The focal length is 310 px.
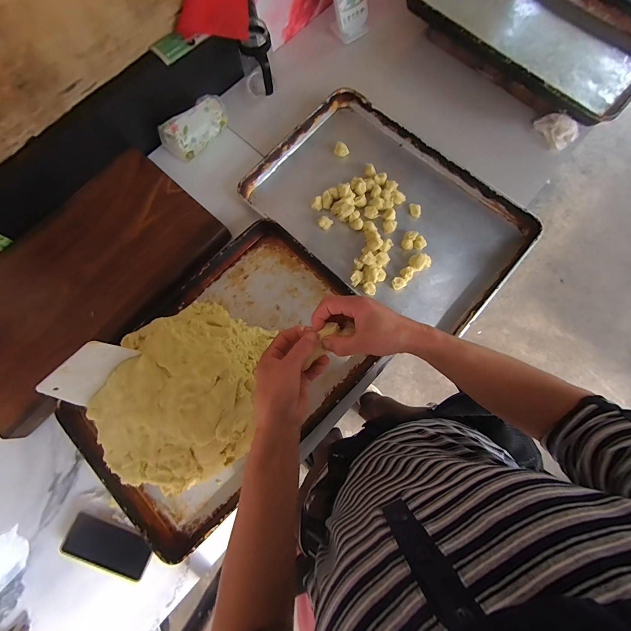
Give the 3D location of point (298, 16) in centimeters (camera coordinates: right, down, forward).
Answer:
(-4.6, -83.4, 85.8)

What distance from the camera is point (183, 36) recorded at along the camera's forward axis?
68.6 centimetres

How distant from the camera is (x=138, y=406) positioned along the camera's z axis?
1.479ft

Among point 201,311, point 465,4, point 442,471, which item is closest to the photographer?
point 442,471

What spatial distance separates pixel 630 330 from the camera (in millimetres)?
1498

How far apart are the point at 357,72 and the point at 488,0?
15.56 inches

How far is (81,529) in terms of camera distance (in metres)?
0.59

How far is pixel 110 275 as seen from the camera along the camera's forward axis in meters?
0.68

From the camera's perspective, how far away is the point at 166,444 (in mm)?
461

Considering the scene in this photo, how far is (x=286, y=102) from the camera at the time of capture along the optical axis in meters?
0.84

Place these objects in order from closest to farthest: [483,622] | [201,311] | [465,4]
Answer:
[483,622] < [201,311] < [465,4]

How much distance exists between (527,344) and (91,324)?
168.6 cm

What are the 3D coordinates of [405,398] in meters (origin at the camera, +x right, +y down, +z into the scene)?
(0.414, 0.384, 1.415)

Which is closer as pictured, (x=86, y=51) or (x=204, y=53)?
(x=86, y=51)

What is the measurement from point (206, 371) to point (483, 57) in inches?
38.91

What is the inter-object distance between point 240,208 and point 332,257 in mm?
259

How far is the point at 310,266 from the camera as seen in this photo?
2.328ft

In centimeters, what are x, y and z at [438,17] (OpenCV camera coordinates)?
(30.4, -73.3, 75.8)

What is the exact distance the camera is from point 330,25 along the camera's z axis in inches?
35.66

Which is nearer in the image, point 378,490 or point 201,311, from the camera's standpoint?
point 378,490

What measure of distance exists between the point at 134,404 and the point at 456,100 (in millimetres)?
1135

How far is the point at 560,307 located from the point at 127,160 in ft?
6.15

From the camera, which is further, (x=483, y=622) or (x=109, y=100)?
(x=109, y=100)
